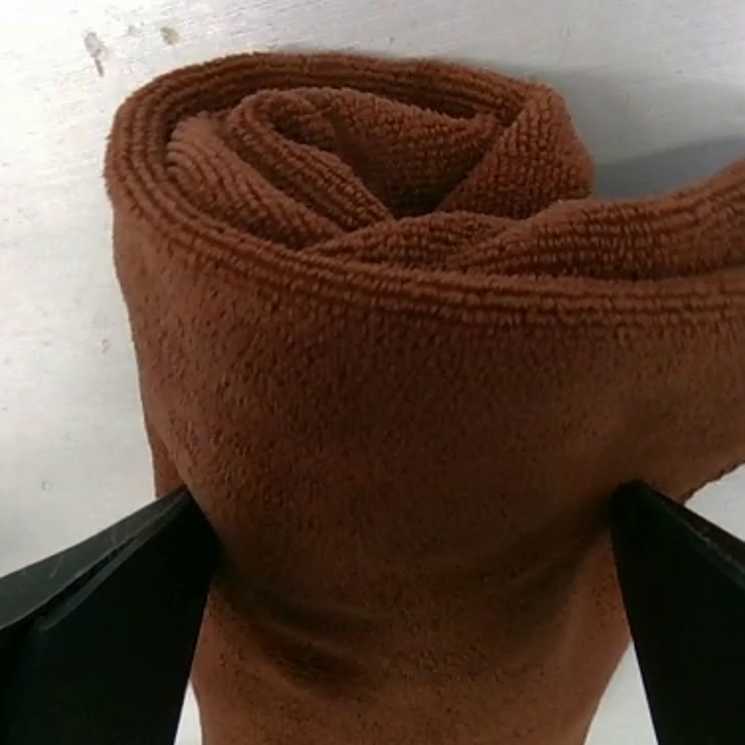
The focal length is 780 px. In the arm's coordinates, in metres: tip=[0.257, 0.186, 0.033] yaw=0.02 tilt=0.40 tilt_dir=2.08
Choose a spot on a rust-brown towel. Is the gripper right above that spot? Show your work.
Rust-brown towel: at (412, 348)
Where the gripper would land: (413, 503)
Error right in the image: about 0.007 m
Error up in the image: about 0.048 m
Image right, in the arm's axes = (cos(yaw), sin(yaw)) = (cos(0.02), sin(0.02)) = (1.000, 0.020)
Image up, in the arm's axes = (-sin(yaw), cos(yaw)) = (-0.020, 1.000)
Move = error right * image right + error up * image up = 0.007 * (1.000, 0.020) + 0.048 * (-0.020, 1.000) = (0.006, 0.048) m
New position = tip + move = (0.257, 0.186) + (0.006, 0.048) = (0.263, 0.234) m
Distance to move = sqrt(0.006^2 + 0.048^2) = 0.048 m
Lined up (within 0.02 m)? 0.048 >= 0.02, so no
